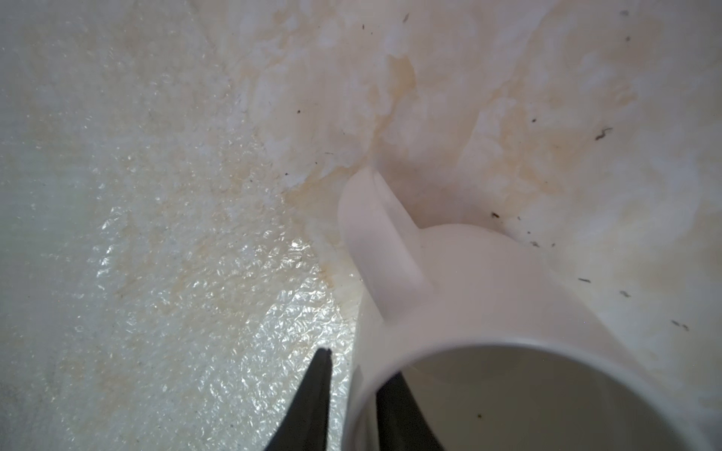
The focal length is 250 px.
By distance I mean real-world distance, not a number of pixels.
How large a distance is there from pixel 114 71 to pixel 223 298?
16.6cm

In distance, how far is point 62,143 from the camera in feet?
0.639

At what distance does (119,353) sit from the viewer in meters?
0.210

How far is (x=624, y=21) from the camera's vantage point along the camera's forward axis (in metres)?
0.109

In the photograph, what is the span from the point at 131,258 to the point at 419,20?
0.246 m

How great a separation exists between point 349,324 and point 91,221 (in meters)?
0.215

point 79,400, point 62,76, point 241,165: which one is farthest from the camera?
point 79,400

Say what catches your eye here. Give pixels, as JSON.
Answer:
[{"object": "mug", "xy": [508, 293]}]

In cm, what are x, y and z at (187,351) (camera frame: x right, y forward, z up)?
(-12.7, 19.3, -9.5)

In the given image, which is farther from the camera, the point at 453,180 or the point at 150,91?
the point at 150,91

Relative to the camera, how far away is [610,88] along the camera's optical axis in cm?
11.3

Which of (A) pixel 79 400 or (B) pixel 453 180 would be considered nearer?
(B) pixel 453 180

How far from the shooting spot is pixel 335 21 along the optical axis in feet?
0.450

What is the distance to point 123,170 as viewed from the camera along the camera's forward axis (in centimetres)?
18.5

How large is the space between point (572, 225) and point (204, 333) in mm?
238

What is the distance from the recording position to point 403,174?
139 mm

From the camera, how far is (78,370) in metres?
0.225

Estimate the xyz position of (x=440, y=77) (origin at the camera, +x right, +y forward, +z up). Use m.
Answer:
(0.044, 0.129, 0.067)
